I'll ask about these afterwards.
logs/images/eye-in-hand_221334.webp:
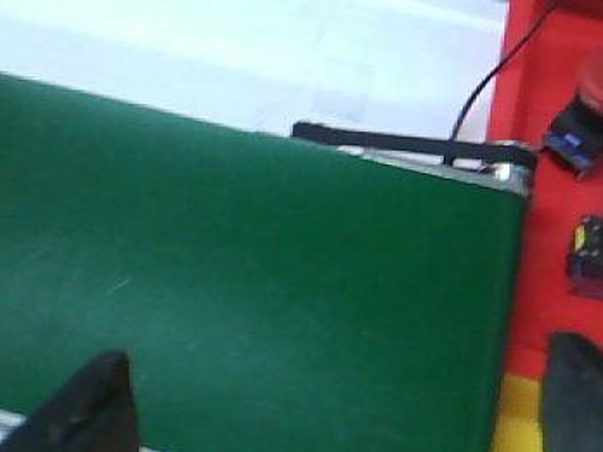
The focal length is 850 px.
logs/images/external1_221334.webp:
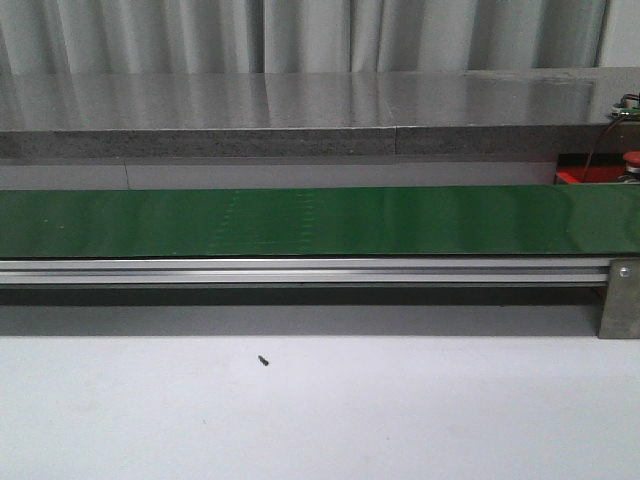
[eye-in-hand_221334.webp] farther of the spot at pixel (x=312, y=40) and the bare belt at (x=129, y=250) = the spot at pixel (x=312, y=40)
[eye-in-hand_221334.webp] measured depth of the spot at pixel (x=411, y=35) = 49.2 centimetres
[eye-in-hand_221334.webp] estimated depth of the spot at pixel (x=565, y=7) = 49.4 centimetres
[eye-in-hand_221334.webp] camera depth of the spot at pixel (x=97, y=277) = 35.9 centimetres
